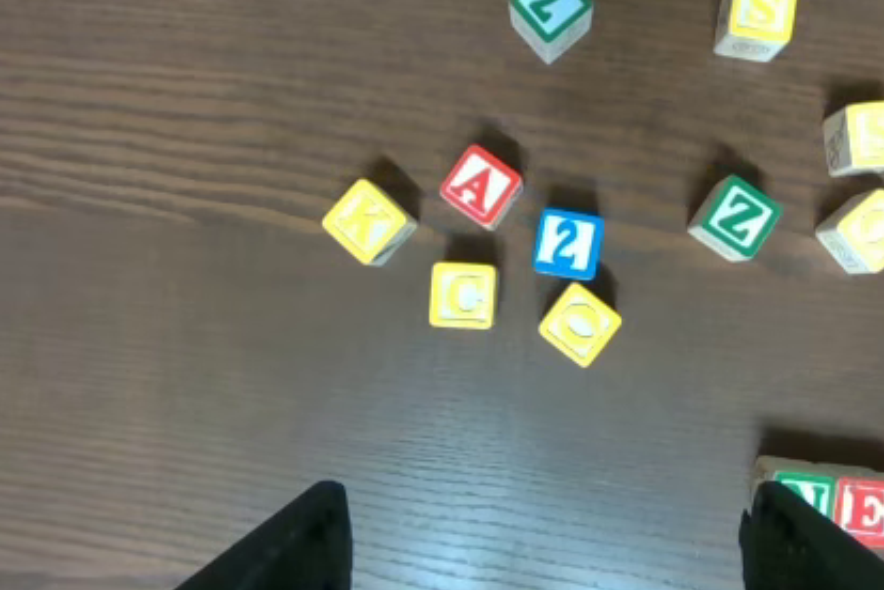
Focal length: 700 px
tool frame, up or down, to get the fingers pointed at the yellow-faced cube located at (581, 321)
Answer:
Down
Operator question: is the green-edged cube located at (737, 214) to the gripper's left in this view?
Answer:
No
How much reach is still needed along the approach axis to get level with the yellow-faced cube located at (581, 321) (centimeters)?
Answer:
21.4 centimeters
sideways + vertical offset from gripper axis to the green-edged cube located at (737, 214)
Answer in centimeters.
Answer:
9.3 centimeters to the right, then 4.6 centimeters down
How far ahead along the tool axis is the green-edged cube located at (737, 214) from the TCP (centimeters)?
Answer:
23.6 centimeters
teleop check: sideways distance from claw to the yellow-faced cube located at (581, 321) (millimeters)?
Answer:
20 millimeters to the right
